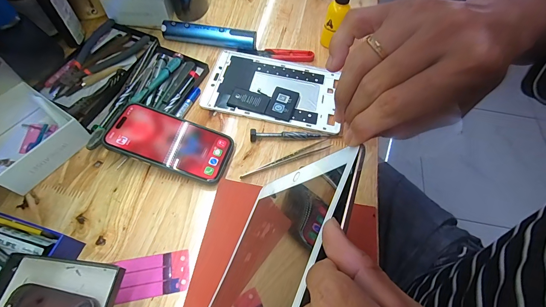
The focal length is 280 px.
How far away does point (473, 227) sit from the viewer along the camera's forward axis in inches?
41.21

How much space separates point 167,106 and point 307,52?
0.241m

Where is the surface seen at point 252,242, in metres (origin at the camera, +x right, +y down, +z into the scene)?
(-0.020, 0.086, 0.271)

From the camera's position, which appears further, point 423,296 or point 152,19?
point 152,19

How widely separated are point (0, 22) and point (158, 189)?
11.42 inches

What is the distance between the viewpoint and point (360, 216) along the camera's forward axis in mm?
333

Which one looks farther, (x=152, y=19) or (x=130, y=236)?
(x=152, y=19)

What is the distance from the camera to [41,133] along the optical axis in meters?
0.360

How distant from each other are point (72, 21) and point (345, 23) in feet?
1.450

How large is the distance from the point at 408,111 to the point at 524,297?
7.57 inches

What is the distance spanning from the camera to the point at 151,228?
1.058 feet

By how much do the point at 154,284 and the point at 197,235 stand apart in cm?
6.4

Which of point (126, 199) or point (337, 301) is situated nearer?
point (337, 301)

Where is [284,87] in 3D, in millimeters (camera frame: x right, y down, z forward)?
(18, -102, 430)

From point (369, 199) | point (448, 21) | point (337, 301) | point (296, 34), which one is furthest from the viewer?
point (296, 34)

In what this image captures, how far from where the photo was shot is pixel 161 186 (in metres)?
0.348

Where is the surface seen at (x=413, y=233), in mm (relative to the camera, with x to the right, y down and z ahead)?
(257, 146, 512)

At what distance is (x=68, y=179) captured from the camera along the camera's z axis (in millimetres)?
344

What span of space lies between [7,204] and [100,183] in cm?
10.0

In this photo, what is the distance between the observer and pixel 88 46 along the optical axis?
1.462 ft

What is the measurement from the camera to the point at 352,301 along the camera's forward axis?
10.6cm

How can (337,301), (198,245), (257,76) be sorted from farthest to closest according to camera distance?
1. (257,76)
2. (198,245)
3. (337,301)

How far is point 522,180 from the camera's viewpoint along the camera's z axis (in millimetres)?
1122
